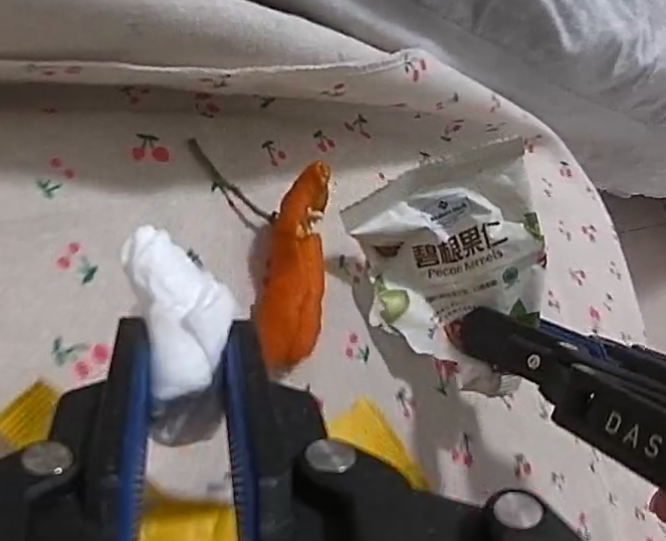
Camera-to-surface at (480,230) range? 22.1 cm
Work out how far the surface at (247,137) is from the camera's viewpoint. 24.9 cm
Where along the depth axis is the surface at (567,468), counting from the camera? 31.1 cm
So how far away from us is the surface at (5,143) in this picture? 18.0 cm
Pick the farther one: the surface at (526,474) or the surface at (651,251). the surface at (651,251)
Say the depth of the surface at (501,462). 28.0 cm
